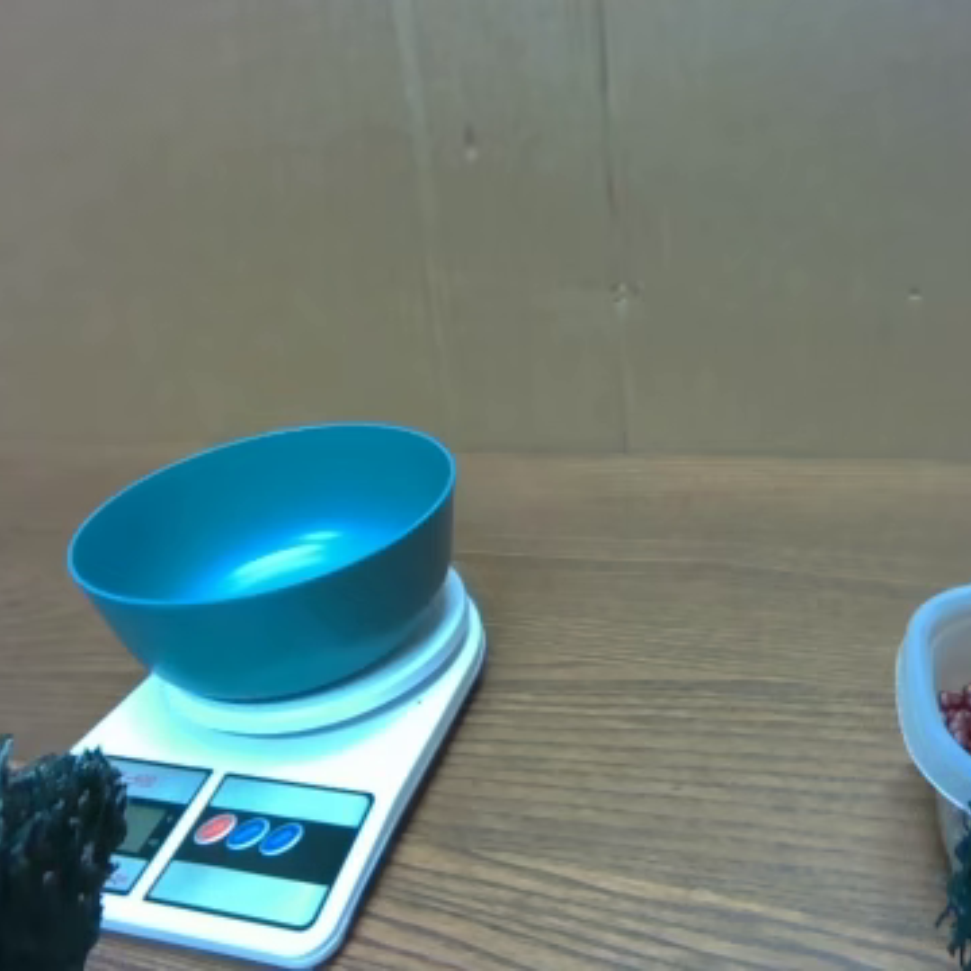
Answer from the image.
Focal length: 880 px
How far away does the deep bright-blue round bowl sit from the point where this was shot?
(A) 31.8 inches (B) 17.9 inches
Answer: (B)
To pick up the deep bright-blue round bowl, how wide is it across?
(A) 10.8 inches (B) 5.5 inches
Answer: (B)
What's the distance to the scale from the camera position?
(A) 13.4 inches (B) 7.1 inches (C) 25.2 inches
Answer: (A)
